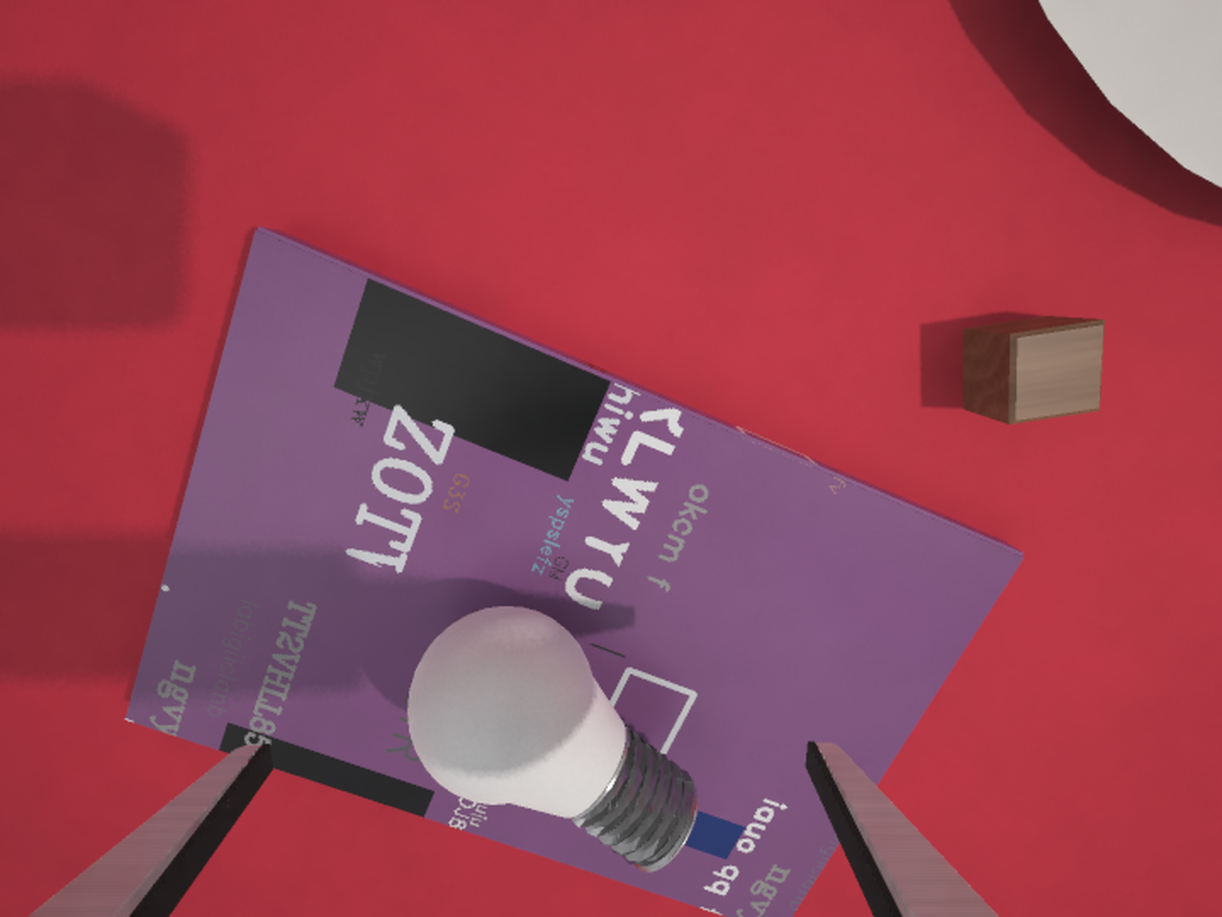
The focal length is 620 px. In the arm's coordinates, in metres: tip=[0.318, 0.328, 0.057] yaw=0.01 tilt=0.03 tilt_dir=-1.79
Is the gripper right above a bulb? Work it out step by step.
Bulb: at (543, 736)
Spot straight below the gripper: (550, 687)
Offset right in the picture ≈ -0.001 m
Offset up in the picture ≈ -0.008 m
Picture right, in the arm's axes = (cos(yaw), sin(yaw)) = (cos(0.01), sin(0.01)) = (1.000, 0.010)
Picture up, in the arm's axes = (-sin(yaw), cos(yaw)) = (-0.010, 1.000)
Move = offset right * picture right + offset up * picture up = -0.001 * (1.000, 0.010) + (-0.008) * (-0.010, 1.000) = (-0.001, -0.008) m
Goal = tip + move = (0.318, 0.328) + (-0.001, -0.008) = (0.317, 0.320) m
Distance to move = sqrt((-0.001)^2 + (-0.008)^2) = 0.008 m
Lined up (within 0.02 m)? 0.008 < 0.02, so yes
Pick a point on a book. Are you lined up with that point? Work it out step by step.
Book: at (571, 511)
Spot straight below the gripper: (550, 687)
Offset right in the picture ≈ 0.003 m
Offset up in the picture ≈ 0.028 m
Picture right, in the arm's axes = (cos(yaw), sin(yaw)) = (cos(0.01), sin(0.01)) = (1.000, 0.010)
Picture up, in the arm's axes = (-sin(yaw), cos(yaw)) = (-0.010, 1.000)
Move = offset right * picture right + offset up * picture up = 0.003 * (1.000, 0.010) + 0.028 * (-0.010, 1.000) = (0.003, 0.028) m
Goal = tip + move = (0.318, 0.328) + (0.003, 0.028) = (0.321, 0.356) m
Distance to move = sqrt(0.003^2 + 0.028^2) = 0.028 m
Lined up (within 0.02 m)? 0.028 >= 0.02, so no
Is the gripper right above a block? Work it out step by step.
Block: at (1032, 367)
Spot straight below the gripper: (550, 687)
Offset right in the picture ≈ 0.109 m
Offset up in the picture ≈ 0.068 m
Picture right, in the arm's axes = (cos(yaw), sin(yaw)) = (cos(0.01), sin(0.01)) = (1.000, 0.010)
Picture up, in the arm's axes = (-sin(yaw), cos(yaw)) = (-0.010, 1.000)
Move = offset right * picture right + offset up * picture up = 0.109 * (1.000, 0.010) + 0.068 * (-0.010, 1.000) = (0.108, 0.069) m
Goal = tip + move = (0.318, 0.328) + (0.108, 0.069) = (0.426, 0.397) m
Distance to move = sqrt(0.108^2 + 0.069^2) = 0.128 m
Lined up (within 0.02 m)? 0.128 >= 0.02, so no
